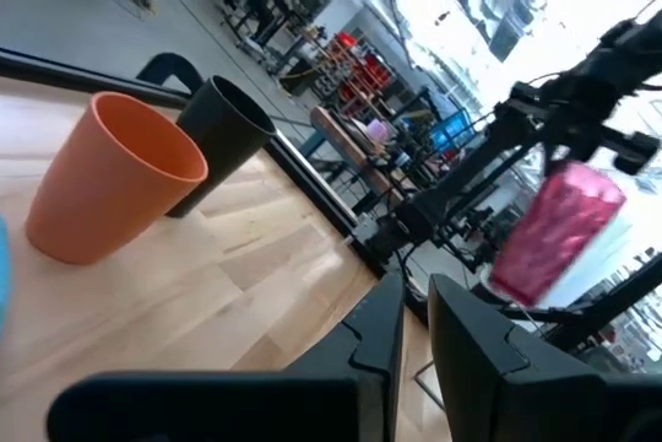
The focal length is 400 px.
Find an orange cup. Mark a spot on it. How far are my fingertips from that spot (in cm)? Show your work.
Where the fingertips would meet: pixel (422, 294), depth ≈ 11.0 cm
Orange cup: pixel (128, 166), depth ≈ 22.6 cm
Ahead = object depth - fingertip depth = 22.6 - 11.0 = 11.6 cm
Right of the fingertips ≈ -15.8 cm
Down from the fingertips ≈ -5.3 cm
Straight-line distance = √(ahead² + right² + down²) = √(11.6² + (-15.8)² + (-5.3)²) = 20.3 cm
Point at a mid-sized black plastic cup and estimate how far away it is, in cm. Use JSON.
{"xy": [228, 124], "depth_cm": 34.6}
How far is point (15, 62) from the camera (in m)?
0.35
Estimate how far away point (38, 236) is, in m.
0.25
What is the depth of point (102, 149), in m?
0.22
